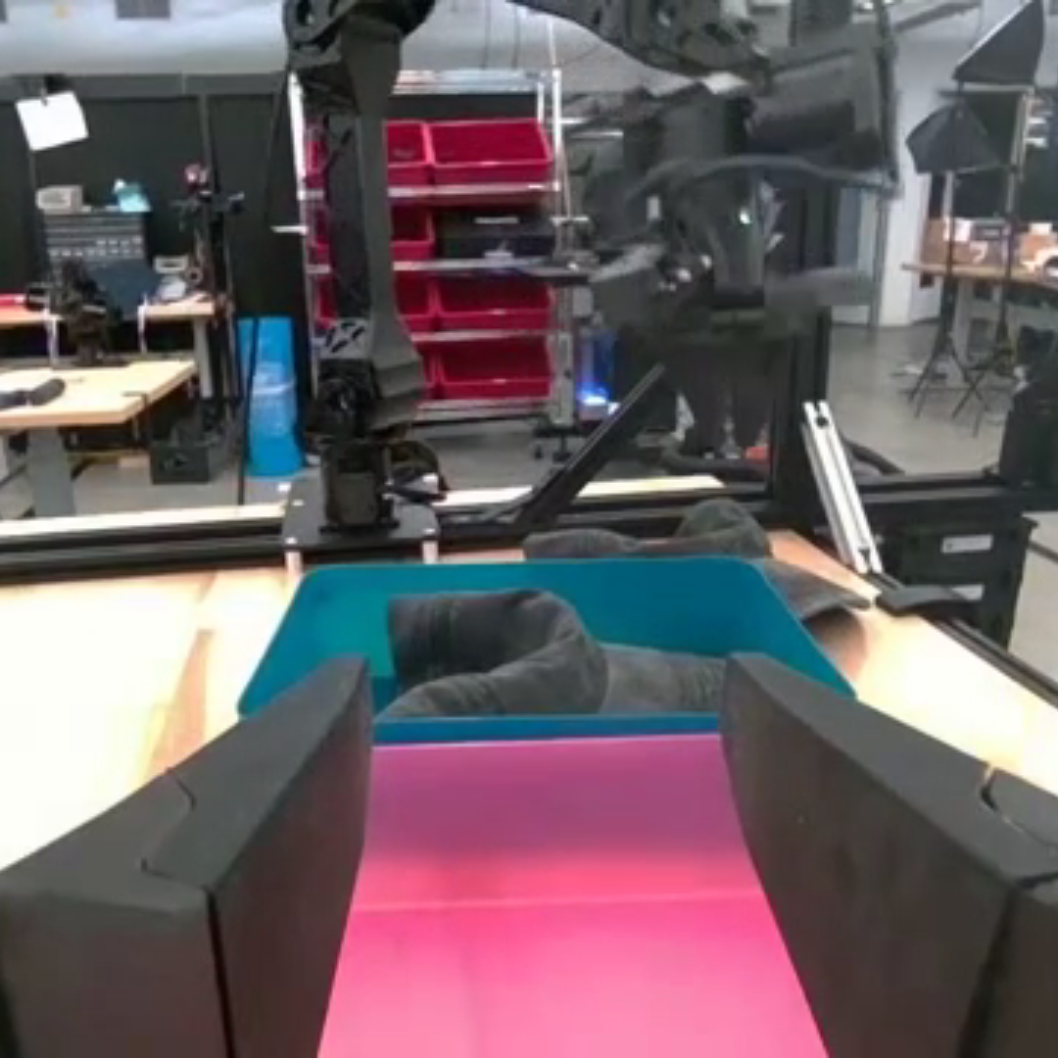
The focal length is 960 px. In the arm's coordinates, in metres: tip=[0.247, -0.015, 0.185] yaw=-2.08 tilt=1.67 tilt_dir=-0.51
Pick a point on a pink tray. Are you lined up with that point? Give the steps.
Pink tray: pixel (559, 927)
Where the gripper would land if lowered straight down: below the picture
Error right in the picture ≈ 0.019 m
Error up in the picture ≈ 0.208 m
Picture right, in the arm's axes = (cos(yaw), sin(yaw)) = (cos(-2.08), sin(-2.08)) = (-0.487, -0.873)
Picture up, in the arm's axes = (-sin(yaw), cos(yaw)) = (0.873, -0.487)
Move = error right × picture right + error up × picture up = 0.019 × (-0.487, -0.873) + 0.208 × (0.873, -0.487) = (0.172, -0.118) m
Goal = tip + move = (0.247, -0.015) + (0.172, -0.118) = (0.419, -0.133) m
Distance to move = √(0.172² + (-0.118)²) = 0.209 m
Lined up (within 0.02 m)? 0.209 ≥ 0.02, so no
